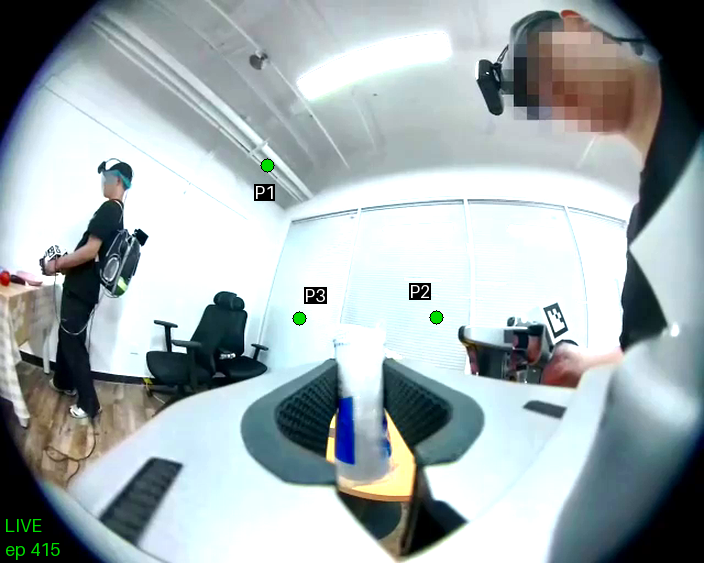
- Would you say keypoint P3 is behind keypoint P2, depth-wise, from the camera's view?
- Yes
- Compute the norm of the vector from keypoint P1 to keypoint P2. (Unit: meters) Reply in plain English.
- About 2.42 metres.
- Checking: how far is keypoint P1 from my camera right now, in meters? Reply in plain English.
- Roughly 1.63 metres from the viewpoint.
